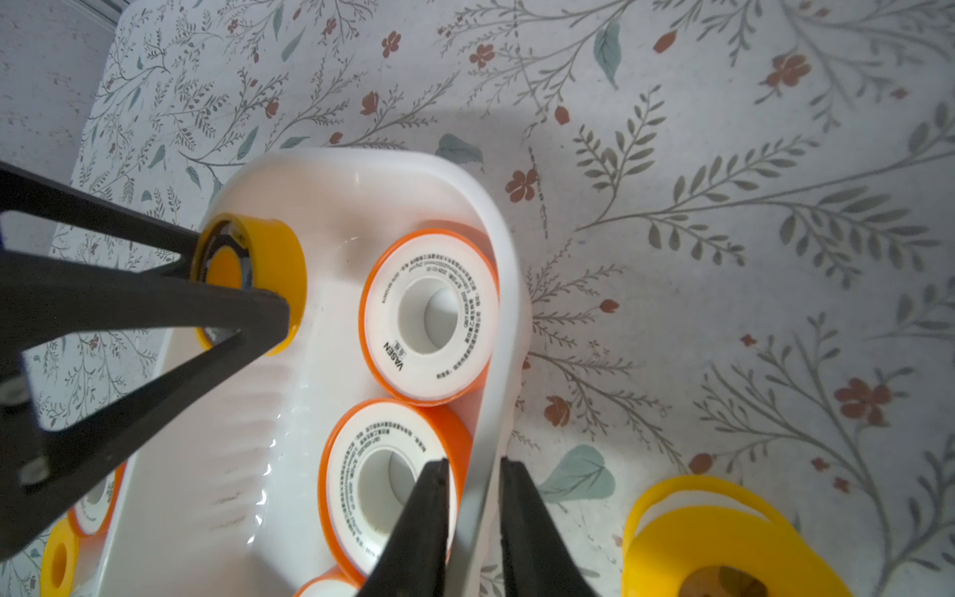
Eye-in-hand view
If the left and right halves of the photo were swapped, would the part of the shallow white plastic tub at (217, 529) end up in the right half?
yes
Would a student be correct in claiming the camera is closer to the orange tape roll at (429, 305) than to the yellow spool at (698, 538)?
no
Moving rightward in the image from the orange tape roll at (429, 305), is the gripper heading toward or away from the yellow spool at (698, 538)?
toward
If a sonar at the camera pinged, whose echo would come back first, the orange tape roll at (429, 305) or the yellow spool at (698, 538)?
the yellow spool
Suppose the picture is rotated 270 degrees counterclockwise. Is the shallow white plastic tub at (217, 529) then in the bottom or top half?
top
